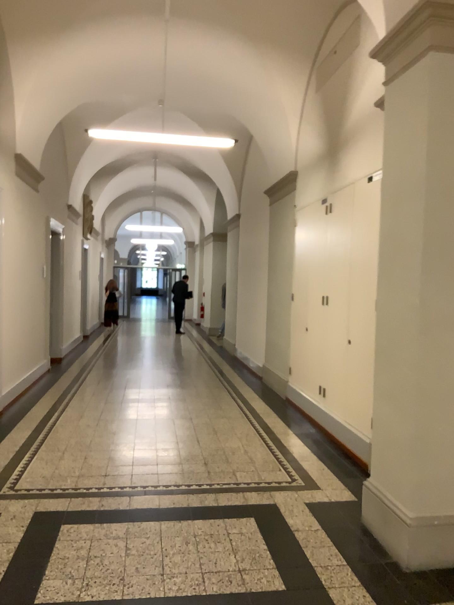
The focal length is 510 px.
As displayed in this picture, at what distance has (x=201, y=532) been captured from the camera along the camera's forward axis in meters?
3.06

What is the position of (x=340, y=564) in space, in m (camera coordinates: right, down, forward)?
(0.60, 1.42, 2.73)

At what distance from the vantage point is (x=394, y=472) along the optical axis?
2.99 metres

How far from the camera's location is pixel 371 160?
4.48 metres

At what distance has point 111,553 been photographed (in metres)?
2.80

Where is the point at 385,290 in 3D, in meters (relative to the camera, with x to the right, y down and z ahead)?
(0.97, -0.06, 3.13)

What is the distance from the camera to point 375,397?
319 centimetres

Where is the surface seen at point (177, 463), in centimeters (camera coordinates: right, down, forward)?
(-42, 134, 421)

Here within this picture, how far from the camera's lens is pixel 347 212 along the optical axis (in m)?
4.91

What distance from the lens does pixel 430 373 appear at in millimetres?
2676

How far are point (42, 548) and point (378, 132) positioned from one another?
4014 mm

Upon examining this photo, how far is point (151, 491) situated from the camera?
143 inches

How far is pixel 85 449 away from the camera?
445 cm

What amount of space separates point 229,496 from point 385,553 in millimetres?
1138

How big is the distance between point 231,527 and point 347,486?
1.14 metres

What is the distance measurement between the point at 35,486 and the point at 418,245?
3.04 metres

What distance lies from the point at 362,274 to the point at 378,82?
173 cm
